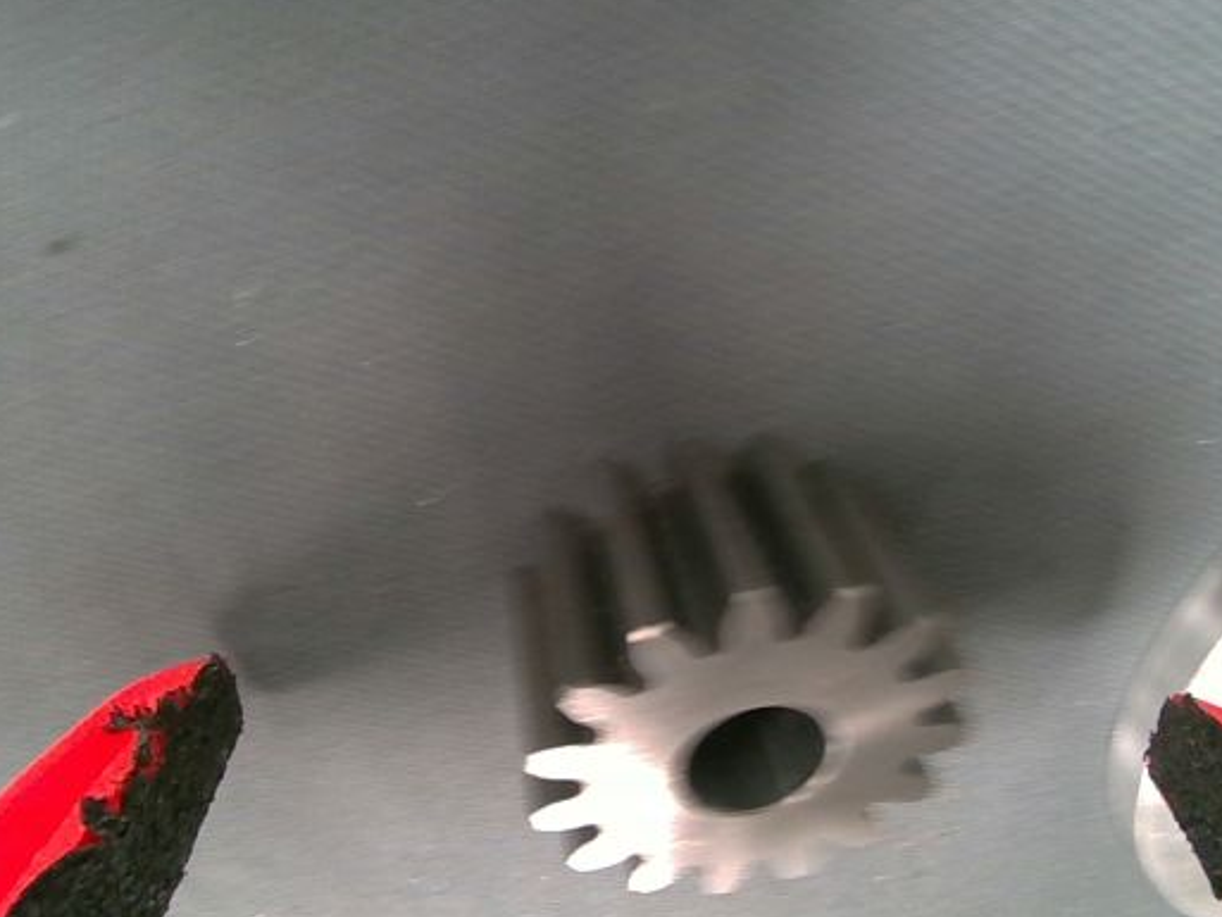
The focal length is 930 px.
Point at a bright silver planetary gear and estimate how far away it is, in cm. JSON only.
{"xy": [749, 675], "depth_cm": 7.9}
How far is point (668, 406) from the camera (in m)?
0.088
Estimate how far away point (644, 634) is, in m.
0.075
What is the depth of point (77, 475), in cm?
8.3
